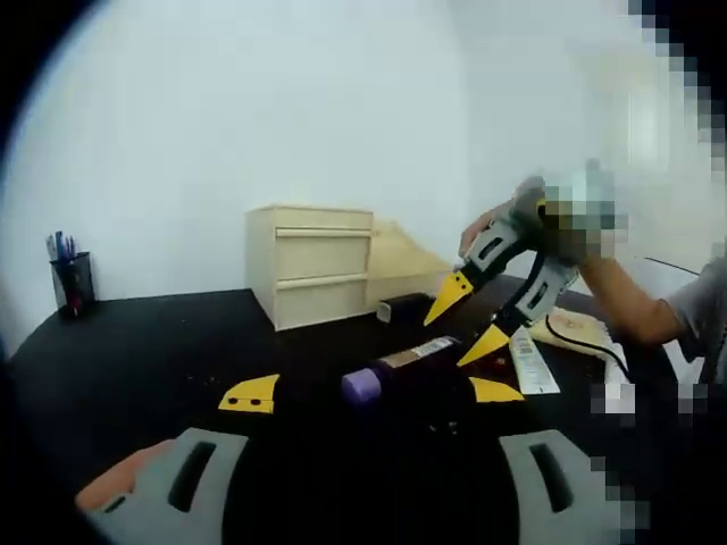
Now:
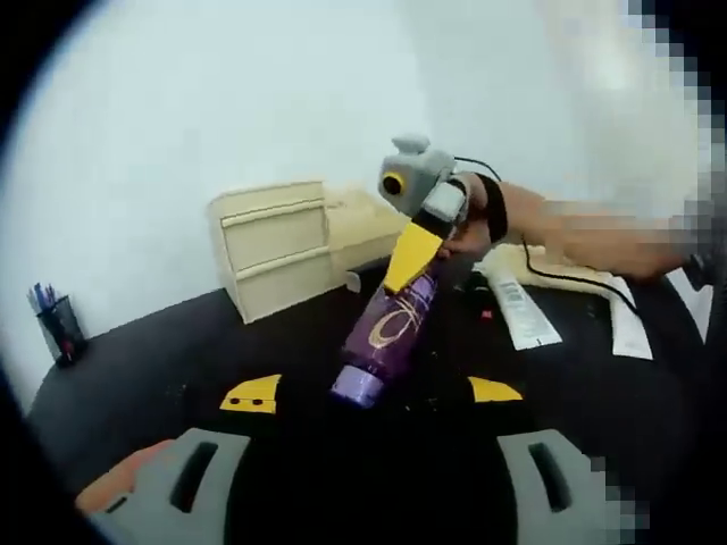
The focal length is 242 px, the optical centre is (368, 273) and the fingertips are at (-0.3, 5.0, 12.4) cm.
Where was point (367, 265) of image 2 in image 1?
[398, 298]
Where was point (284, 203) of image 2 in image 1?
[335, 227]
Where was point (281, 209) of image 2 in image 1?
[332, 232]
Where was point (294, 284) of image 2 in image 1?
[329, 303]
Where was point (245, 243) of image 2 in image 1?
[293, 256]
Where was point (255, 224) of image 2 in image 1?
[305, 240]
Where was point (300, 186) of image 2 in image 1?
[353, 214]
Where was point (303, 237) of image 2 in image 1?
[346, 262]
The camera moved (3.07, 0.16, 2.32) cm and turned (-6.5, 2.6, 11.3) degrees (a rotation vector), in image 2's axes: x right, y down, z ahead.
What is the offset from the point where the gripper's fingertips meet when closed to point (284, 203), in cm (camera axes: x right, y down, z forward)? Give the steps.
Same point in image 1: (335, 227)
Lens distortion: too large to triangulate
Depth ≈ 25.7 cm
Right of the camera ≈ -9.6 cm
Down from the camera ≈ -7.9 cm
Offset = (right, down, depth) − fingertips = (-9.6, -7.9, 25.7) − (-0.3, 5.0, 12.4) = (-9.3, -12.9, 13.3) cm
If I closed now, would that point be between the fingertips? no
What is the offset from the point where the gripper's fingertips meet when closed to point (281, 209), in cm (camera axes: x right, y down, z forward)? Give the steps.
Same point in image 1: (332, 232)
Lens distortion: too large to triangulate
Depth ≈ 25.5 cm
Right of the camera ≈ -9.9 cm
Down from the camera ≈ -7.2 cm
Offset = (right, down, depth) − fingertips = (-9.9, -7.2, 25.5) − (-0.3, 5.0, 12.4) = (-9.6, -12.2, 13.1) cm
If I closed now, would that point be between the fingertips? no
